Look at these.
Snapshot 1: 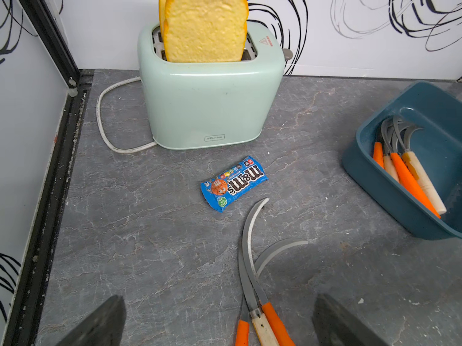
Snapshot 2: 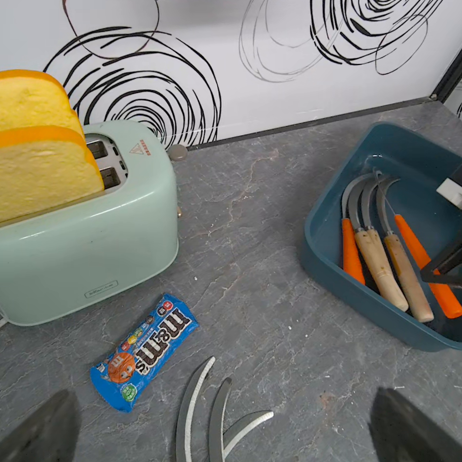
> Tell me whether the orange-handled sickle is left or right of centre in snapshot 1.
Right.
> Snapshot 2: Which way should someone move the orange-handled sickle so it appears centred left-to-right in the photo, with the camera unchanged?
Left.
